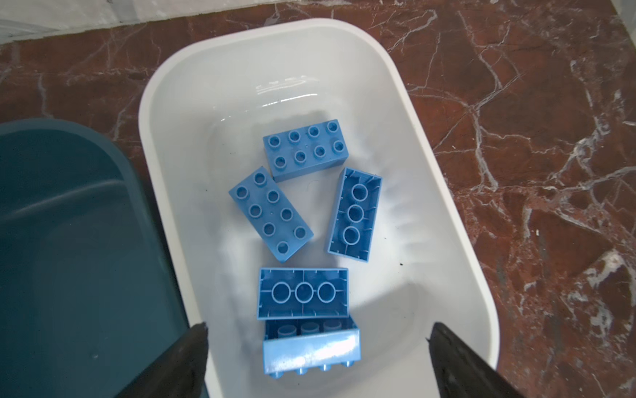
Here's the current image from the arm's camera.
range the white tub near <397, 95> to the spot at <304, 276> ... 13.5cm
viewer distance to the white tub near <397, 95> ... 16.6cm
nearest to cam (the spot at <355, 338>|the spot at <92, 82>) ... The spot at <355, 338>
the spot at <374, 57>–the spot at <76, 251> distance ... 24.7cm
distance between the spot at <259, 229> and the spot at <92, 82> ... 18.0cm
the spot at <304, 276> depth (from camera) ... 17.8cm
